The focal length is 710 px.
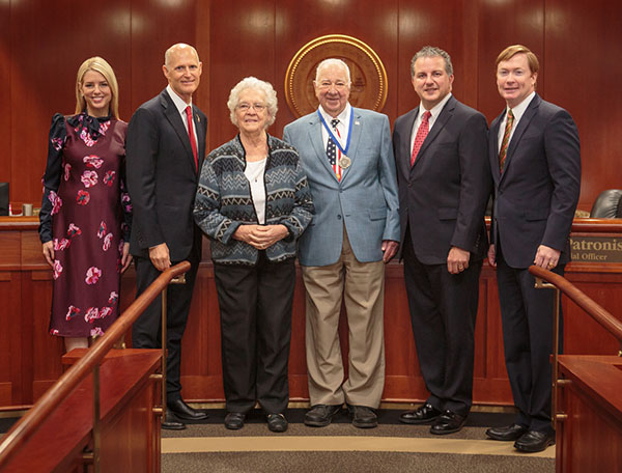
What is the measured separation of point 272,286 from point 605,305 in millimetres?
1713

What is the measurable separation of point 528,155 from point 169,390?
2.04 metres

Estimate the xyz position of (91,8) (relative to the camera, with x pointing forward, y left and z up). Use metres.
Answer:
(7.09, 2.18, 2.26)

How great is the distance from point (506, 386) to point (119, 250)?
2.10 meters

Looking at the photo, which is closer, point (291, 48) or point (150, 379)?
point (150, 379)

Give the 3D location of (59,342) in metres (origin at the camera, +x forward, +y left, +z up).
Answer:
(3.71, 1.31, -0.55)

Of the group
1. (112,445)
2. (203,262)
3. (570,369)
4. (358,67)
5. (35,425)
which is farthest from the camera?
(358,67)

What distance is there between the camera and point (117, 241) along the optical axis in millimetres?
3445

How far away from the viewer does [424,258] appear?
11.1 ft

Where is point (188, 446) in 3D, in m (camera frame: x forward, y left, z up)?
(3.21, 0.55, -0.95)

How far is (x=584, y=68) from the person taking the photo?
23.4ft

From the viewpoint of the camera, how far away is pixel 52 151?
338 centimetres

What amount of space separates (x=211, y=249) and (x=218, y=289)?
204mm

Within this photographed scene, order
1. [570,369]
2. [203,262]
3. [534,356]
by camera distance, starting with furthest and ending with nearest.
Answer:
[203,262] → [534,356] → [570,369]

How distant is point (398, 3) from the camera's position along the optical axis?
698 centimetres

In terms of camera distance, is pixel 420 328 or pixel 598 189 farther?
pixel 598 189

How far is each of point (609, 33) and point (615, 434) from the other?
6071 millimetres

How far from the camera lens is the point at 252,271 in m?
3.36

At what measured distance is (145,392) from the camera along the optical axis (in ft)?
7.97

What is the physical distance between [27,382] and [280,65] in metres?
4.25

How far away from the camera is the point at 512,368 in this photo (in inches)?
127

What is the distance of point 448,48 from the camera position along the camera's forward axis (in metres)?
6.94

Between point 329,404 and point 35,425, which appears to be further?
point 329,404
